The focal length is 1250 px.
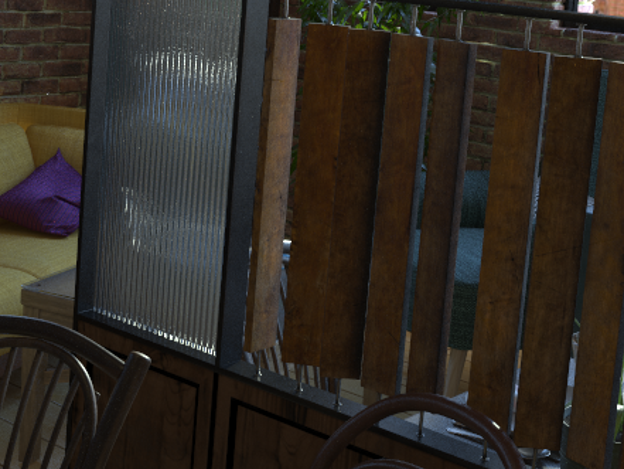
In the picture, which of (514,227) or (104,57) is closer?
(514,227)

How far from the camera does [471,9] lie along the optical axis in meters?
1.58

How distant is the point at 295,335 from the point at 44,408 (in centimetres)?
37

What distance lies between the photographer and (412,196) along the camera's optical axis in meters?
1.70

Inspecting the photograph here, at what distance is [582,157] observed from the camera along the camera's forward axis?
155cm

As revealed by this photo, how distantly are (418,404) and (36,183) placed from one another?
305cm

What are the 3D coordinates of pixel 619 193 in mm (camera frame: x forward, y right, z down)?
(1511, 368, -50)

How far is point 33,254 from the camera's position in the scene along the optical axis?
4.12 meters

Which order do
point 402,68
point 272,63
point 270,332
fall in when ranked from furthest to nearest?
point 270,332, point 272,63, point 402,68

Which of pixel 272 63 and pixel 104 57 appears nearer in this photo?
pixel 272 63

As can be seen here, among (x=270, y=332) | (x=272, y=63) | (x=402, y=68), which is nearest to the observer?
(x=402, y=68)

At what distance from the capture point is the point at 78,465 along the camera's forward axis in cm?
175

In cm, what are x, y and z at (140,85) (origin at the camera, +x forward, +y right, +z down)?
(202, -28, -24)

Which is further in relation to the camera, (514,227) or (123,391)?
(123,391)

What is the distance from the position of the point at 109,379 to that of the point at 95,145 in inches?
15.4

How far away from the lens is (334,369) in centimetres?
182

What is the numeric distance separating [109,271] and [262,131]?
457 mm

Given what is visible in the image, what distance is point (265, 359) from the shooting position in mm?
2324

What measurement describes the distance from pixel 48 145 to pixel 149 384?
2.84 meters

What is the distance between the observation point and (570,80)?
1.53 metres

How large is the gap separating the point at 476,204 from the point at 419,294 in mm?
2909

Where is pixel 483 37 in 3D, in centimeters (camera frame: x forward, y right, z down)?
(500, 69, -79)

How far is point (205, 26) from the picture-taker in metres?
1.91
